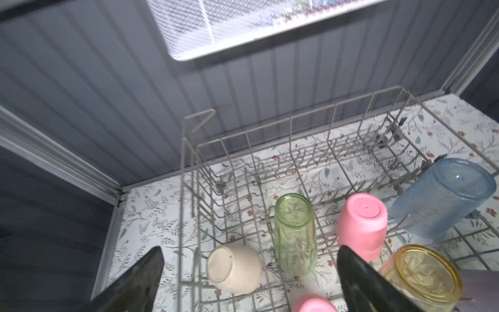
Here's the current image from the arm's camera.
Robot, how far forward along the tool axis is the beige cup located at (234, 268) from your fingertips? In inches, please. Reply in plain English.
The axial distance from the jaws to the beige cup located at (234, 268) is 4.2 in.

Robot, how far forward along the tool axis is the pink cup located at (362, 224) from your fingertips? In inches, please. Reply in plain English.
The axial distance from the jaws to the pink cup located at (362, 224) is 5.5 in.

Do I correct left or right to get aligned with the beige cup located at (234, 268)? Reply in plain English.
To line up with the beige cup located at (234, 268), the gripper must shift left.

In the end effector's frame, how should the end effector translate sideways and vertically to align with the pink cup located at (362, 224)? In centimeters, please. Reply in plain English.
To center the pink cup located at (362, 224) on the tool axis, the gripper moves 18.3 cm to the right and 12.8 cm down.

